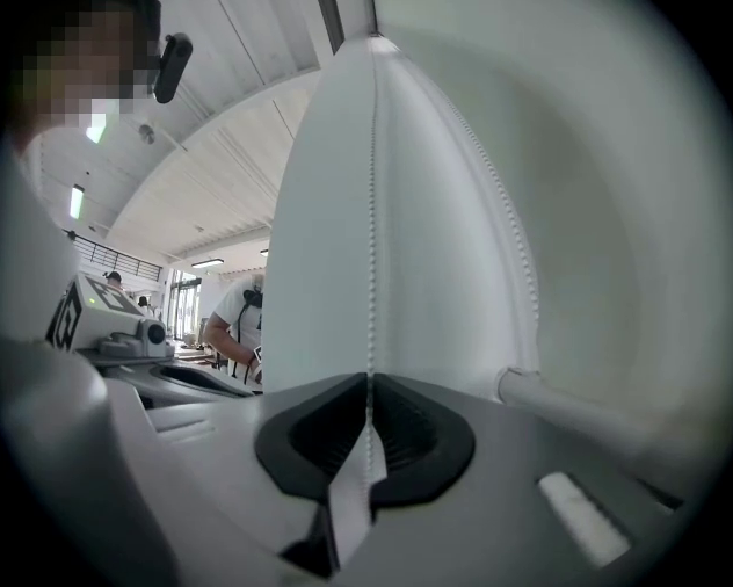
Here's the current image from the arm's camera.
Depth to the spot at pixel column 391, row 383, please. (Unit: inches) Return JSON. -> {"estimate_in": 3.5}
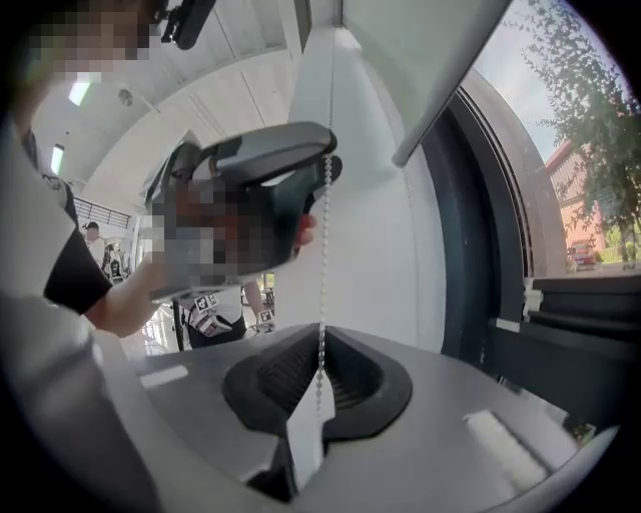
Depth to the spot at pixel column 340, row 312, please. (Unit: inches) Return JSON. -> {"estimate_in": 6.5}
